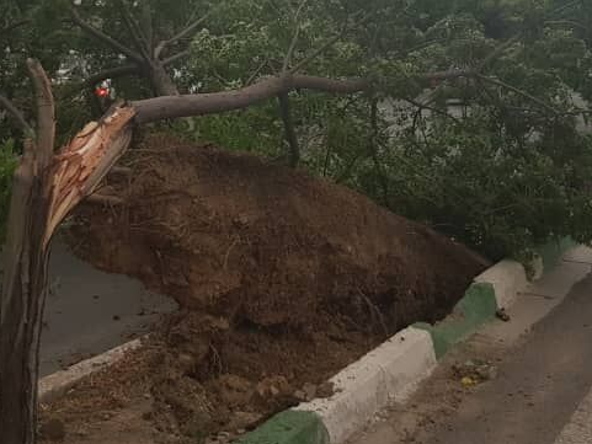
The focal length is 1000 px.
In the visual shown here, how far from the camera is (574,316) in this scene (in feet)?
23.6

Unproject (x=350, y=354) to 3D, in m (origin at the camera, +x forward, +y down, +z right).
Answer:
(5.81, 0.76, 0.31)

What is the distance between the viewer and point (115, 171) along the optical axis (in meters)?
4.77

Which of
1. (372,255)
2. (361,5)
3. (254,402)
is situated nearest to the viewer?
(254,402)

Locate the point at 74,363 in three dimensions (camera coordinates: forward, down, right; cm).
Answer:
(568, 79, -124)

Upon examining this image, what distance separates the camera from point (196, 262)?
16.7 feet

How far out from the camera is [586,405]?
5316 millimetres

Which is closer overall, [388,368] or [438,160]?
[388,368]

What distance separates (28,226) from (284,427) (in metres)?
1.51

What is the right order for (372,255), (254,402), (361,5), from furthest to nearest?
(361,5) → (372,255) → (254,402)

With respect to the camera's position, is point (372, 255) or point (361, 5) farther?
point (361, 5)

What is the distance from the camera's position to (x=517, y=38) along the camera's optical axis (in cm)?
753

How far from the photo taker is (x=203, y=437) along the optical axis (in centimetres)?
416

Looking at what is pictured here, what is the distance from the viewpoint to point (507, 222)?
25.3 ft

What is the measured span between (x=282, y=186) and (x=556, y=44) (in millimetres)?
2708

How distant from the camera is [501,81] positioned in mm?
7315

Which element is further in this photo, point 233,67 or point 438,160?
point 438,160

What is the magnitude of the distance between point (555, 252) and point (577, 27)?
1.96 m

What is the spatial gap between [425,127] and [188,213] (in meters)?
3.38

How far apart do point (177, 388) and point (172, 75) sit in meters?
4.33

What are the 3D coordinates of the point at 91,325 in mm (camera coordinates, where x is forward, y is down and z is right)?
(6606, 670, -1335)

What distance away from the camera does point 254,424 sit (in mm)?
4701

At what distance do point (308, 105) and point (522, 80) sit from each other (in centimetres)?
160
